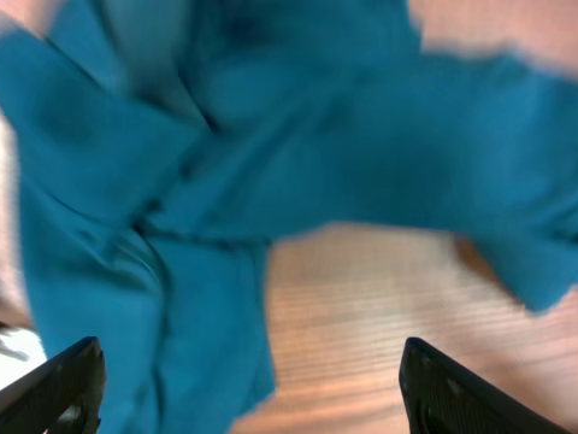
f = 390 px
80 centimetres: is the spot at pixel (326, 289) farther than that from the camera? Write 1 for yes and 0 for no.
0
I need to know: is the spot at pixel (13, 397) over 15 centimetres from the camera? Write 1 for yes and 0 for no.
0
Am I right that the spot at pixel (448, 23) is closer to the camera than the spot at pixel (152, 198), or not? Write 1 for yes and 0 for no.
0
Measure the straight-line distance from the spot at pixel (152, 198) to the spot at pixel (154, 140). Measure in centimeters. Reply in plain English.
Measured point to point, the spot at pixel (152, 198) and the spot at pixel (154, 140) are 3.7 centimetres apart.
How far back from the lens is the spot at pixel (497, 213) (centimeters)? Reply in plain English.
From the lens, the spot at pixel (497, 213) is about 30.1 centimetres away.
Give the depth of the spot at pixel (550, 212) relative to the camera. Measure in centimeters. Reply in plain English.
Seen from the camera, the spot at pixel (550, 212) lies at a depth of 30.3 centimetres.
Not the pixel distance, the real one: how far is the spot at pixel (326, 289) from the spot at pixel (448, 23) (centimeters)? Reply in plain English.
From the spot at pixel (326, 289) to the spot at pixel (448, 23) it is 22.8 centimetres.
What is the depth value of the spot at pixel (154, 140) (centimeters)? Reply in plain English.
The depth at the spot at pixel (154, 140) is 24.1 centimetres.
